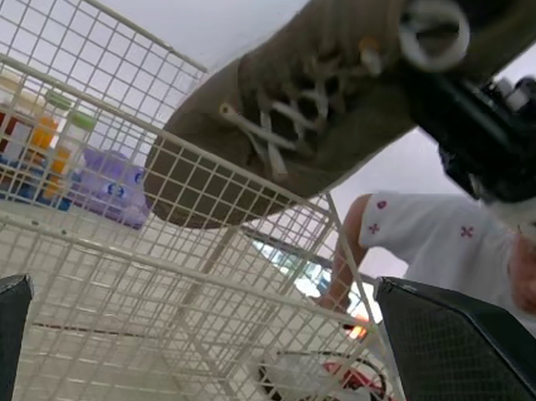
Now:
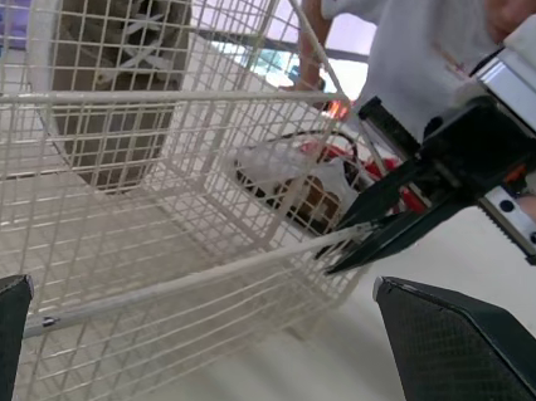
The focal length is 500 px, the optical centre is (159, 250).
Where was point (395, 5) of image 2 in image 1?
[429, 252]
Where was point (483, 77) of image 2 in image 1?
out of view
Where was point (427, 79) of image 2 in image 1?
hidden
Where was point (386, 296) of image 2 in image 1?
on the gripper
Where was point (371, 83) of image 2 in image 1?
hidden
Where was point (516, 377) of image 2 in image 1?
on the gripper
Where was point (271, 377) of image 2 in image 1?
out of view
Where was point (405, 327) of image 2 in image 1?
on the gripper
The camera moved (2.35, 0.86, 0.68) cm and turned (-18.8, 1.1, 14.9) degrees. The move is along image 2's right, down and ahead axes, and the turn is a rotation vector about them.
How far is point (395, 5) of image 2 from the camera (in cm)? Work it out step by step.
Match in image 1: (429, 252)
Lens distortion: small
Corrected for the turn = (429, 252) rotated by (18.8, -1.1, -14.9) degrees = (406, 9)
Disparity in x = 406 - 395 = 11 px
Pixels from centre = 406 - 159 = 247 px
Depth = (focal length · move right - pixels from centre · move ahead) / disparity = (500 · 2.35 - 247 · 0.68) / 11 = (1175 - 167.96) / 11 = 1007.04 / 11 = 91.5 cm
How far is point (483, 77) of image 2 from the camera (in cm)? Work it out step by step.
Match in image 1: out of view, so can't triangulate
Estimated depth ≈ 22.5 cm
